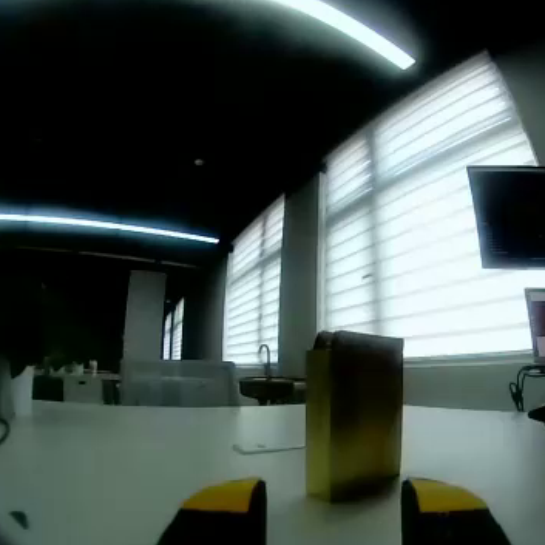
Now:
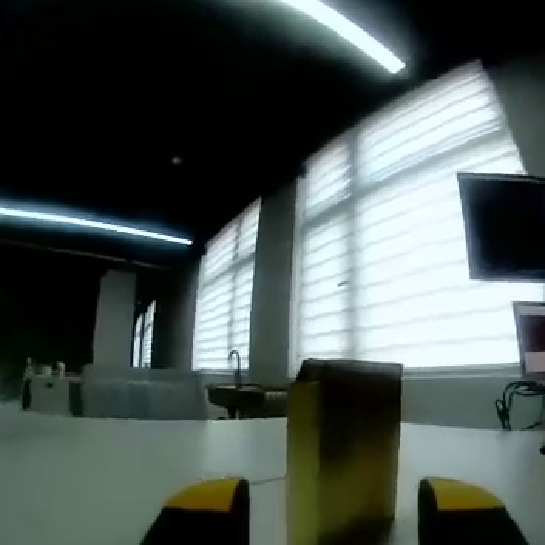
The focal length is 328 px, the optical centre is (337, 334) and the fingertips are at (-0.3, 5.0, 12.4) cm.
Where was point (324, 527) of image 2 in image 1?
[336, 476]
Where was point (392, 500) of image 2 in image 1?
[397, 460]
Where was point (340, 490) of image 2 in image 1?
[349, 447]
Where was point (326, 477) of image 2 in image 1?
[337, 434]
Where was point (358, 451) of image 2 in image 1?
[365, 411]
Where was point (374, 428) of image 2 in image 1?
[380, 394]
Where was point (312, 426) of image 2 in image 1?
[325, 390]
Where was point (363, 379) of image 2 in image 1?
[367, 348]
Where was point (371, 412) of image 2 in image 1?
[377, 380]
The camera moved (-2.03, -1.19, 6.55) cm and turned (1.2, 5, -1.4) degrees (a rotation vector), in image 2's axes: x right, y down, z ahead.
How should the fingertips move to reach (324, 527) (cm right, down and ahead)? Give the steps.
Same point in image 1: (336, 476)
Lens distortion: too large to triangulate
Estimated depth ≈ 22.6 cm
Right of the camera ≈ -1.0 cm
Down from the camera ≈ 15.1 cm
Offset = (right, down, depth) - fingertips = (-1.0, 15.1, 22.6) - (-0.3, 5.0, 12.4) = (-0.7, 10.1, 10.2) cm
Between the fingers? no
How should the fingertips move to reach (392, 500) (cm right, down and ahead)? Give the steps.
Same point in image 1: (397, 460)
Lens distortion: too large to triangulate
Estimated depth ≈ 30.7 cm
Right of the camera ≈ 5.7 cm
Down from the camera ≈ 17.3 cm
Offset = (right, down, depth) - fingertips = (5.7, 17.3, 30.7) - (-0.3, 5.0, 12.4) = (6.0, 12.3, 18.3) cm
Between the fingers? no
